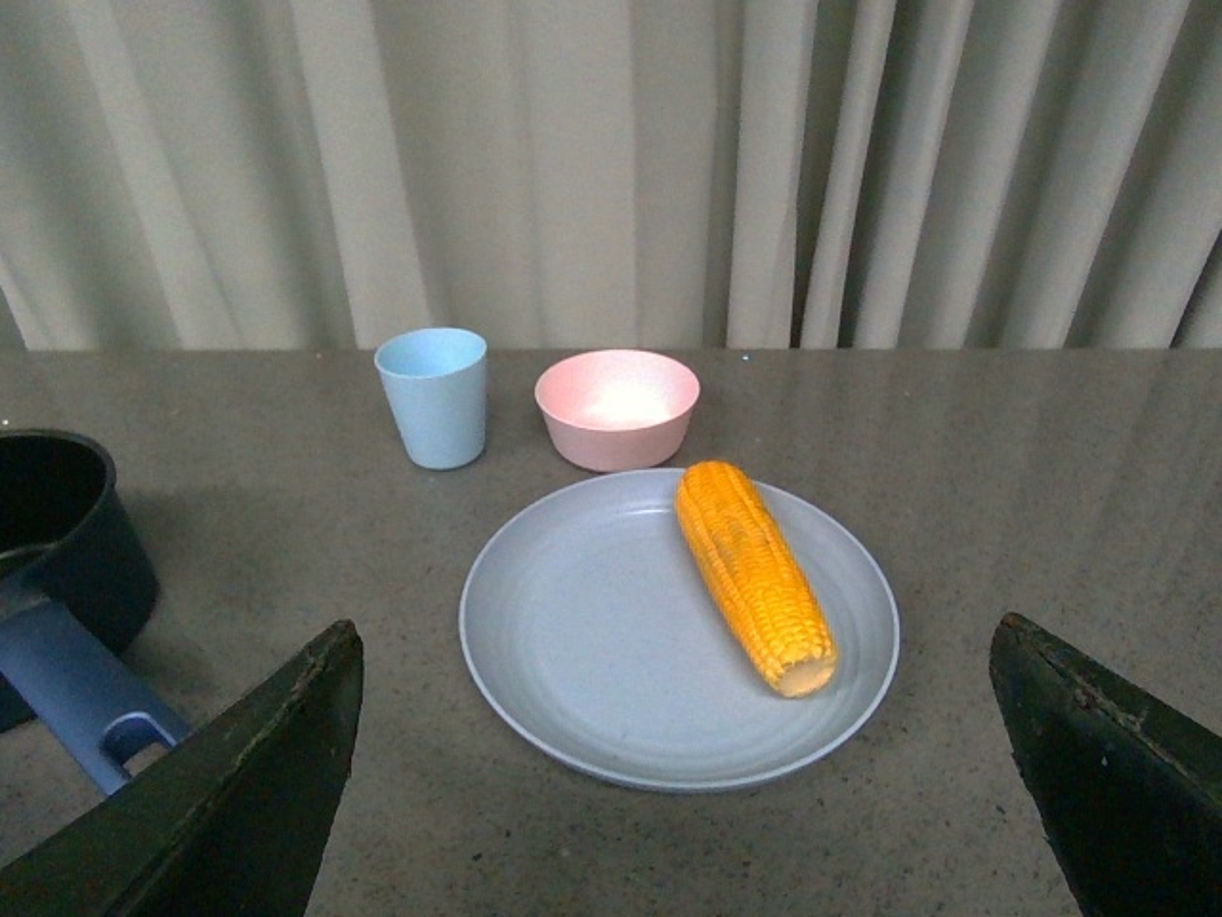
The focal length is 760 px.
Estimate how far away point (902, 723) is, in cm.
36.6
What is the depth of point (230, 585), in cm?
45.7
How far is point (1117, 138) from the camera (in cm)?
59.9
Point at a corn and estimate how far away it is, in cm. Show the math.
Location: (757, 574)
Edges: (715, 600), (795, 556)
Size in pixels = sqrt((795 - 715)^2 + (600 - 556)^2) = 91 px
True size: about 4.8 cm
Depth = focal length * true size / size in pixels = 760 * 4.8 / 91 = 40.1 cm
